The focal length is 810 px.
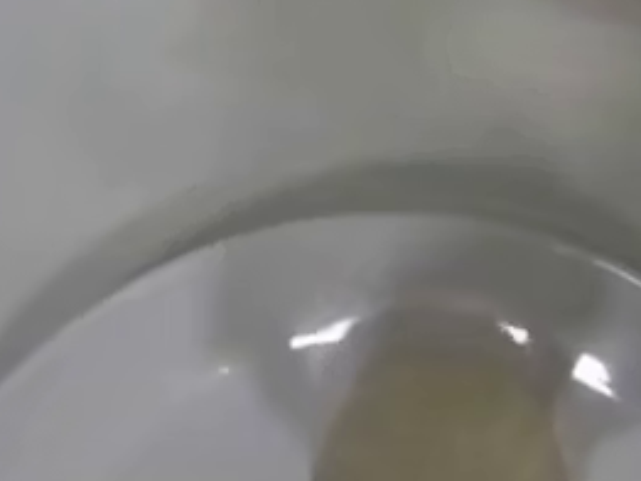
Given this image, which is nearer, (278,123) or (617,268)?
(617,268)

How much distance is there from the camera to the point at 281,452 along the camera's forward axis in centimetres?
24.8

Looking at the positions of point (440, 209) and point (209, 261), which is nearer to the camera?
point (209, 261)

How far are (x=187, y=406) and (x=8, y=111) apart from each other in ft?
0.369

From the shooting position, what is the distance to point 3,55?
0.909 ft

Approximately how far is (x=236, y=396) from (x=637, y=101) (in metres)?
0.165

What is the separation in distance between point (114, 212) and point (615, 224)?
0.540 ft

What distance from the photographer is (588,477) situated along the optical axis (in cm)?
24.5

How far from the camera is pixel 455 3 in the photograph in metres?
0.275

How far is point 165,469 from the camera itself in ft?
0.804

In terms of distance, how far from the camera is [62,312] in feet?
0.869

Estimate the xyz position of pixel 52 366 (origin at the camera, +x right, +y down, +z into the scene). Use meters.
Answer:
(-0.076, 0.036, 0.235)

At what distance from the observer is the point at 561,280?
24.2 cm

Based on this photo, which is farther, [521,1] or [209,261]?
[521,1]

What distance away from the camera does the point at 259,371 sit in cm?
24.6

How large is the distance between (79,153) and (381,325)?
0.113 m

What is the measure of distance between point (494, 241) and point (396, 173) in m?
0.044

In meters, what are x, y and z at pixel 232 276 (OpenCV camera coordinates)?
(-0.025, 0.011, 0.238)

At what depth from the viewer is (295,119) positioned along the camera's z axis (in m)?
0.271

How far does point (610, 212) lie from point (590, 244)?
0.013m

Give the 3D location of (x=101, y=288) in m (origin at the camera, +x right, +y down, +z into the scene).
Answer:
(-0.069, 0.016, 0.266)
